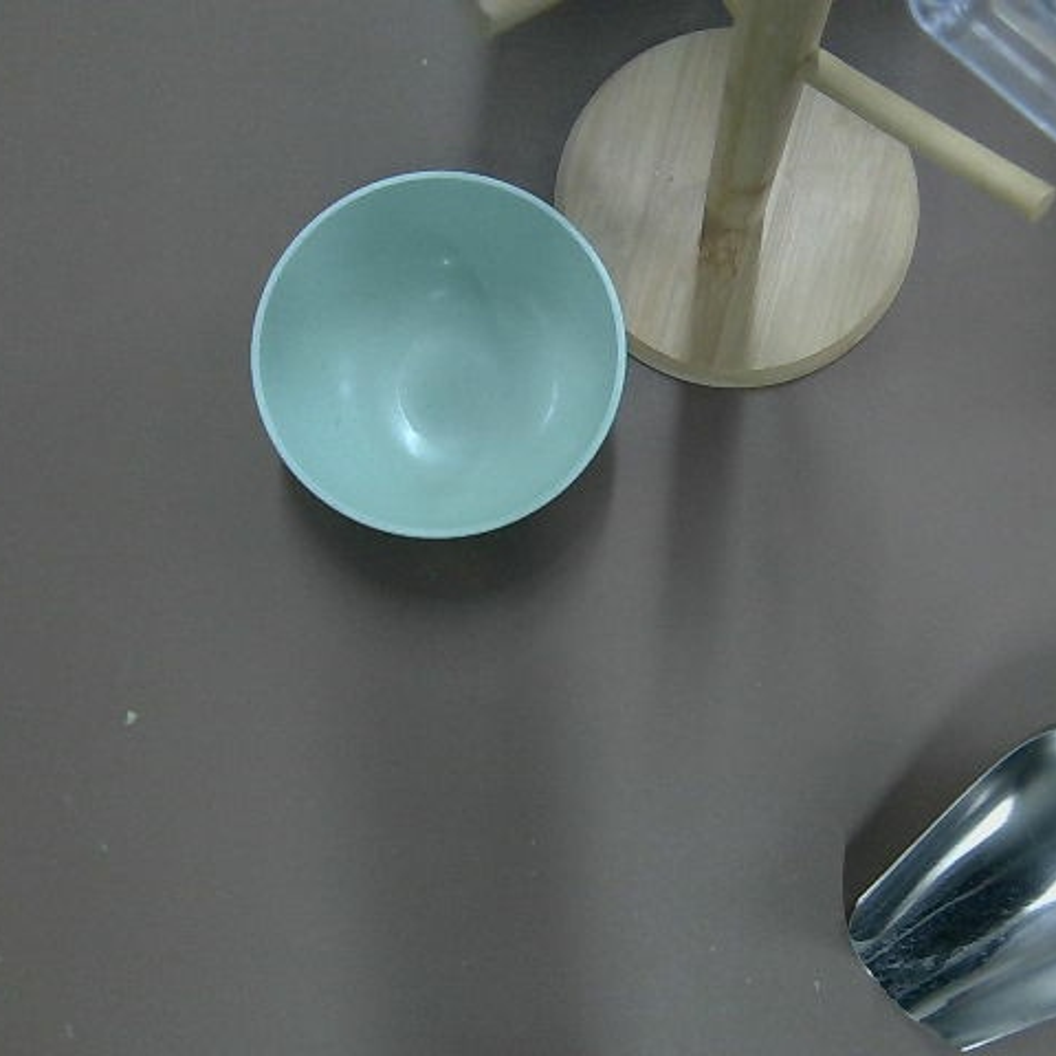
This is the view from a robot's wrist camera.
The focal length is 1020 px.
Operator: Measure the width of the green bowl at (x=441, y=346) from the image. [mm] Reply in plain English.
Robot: To fit around the green bowl at (x=441, y=346), the fingers should spread 133 mm.
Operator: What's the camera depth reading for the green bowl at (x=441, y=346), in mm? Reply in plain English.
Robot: The green bowl at (x=441, y=346) has a depth from the camera of 411 mm.
